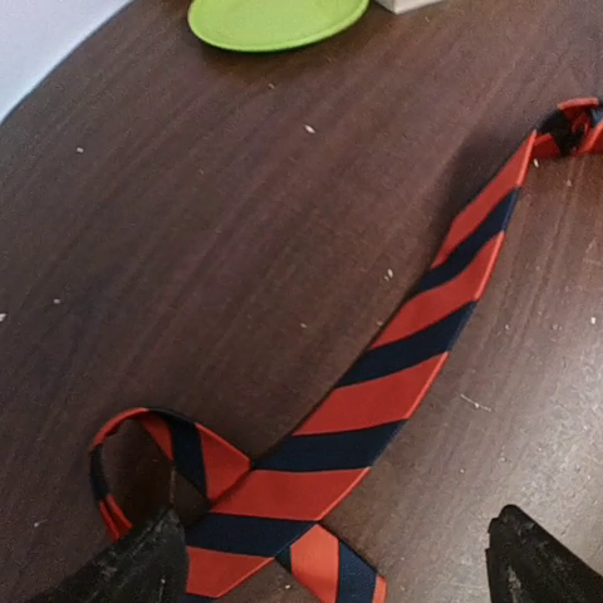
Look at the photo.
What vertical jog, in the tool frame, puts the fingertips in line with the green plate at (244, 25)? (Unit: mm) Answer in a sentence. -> The TCP, moving up or down in the gripper's own frame to center on the green plate at (244, 25), needs to go 184 mm up.
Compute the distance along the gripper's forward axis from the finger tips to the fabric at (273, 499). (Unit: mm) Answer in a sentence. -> The remaining forward travel before the fingers are even with the fabric at (273, 499) is 71 mm.
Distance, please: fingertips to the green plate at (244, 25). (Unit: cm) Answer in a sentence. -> From the fingertips, the distance to the green plate at (244, 25) comes to 35.6 cm.
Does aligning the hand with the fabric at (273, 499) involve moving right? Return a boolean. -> False
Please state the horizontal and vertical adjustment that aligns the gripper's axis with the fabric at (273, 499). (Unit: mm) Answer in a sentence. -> The alignment correction needed for the fabric at (273, 499) in the gripper frame is 30 mm left and 71 mm down.
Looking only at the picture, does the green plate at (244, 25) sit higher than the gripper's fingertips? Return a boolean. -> True.
